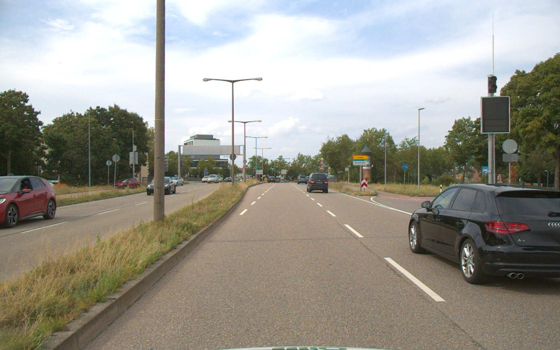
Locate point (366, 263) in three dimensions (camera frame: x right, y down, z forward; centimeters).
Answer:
(141, 152, 817)

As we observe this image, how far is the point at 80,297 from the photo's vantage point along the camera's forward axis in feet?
15.5

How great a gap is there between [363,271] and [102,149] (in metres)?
69.7

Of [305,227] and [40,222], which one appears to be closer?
[305,227]

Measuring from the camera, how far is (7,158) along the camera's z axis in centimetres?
6523

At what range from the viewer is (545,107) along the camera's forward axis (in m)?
38.8

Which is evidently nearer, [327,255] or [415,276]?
[415,276]

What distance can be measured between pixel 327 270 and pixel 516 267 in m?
2.81

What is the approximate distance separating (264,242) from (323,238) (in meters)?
1.56

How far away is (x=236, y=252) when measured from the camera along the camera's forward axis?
9.19 m

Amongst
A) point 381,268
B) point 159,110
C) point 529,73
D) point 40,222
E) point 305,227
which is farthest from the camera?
point 529,73

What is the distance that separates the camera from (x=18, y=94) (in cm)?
5567

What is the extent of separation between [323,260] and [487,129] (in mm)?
17433

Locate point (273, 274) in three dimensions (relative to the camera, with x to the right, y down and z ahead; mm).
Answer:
(-177, 1505, 7302)

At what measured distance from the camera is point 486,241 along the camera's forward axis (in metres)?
6.54

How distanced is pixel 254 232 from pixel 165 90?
4259 mm

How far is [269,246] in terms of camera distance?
1000 centimetres

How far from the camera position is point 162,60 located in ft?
33.3

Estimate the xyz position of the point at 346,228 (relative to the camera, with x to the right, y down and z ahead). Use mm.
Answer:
(1769, 1529, 13395)

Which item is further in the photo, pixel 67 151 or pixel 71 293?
pixel 67 151

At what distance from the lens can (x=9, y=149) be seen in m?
56.1

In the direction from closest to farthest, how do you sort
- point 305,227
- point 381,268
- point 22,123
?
point 381,268, point 305,227, point 22,123

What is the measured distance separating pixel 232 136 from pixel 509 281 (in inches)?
1570
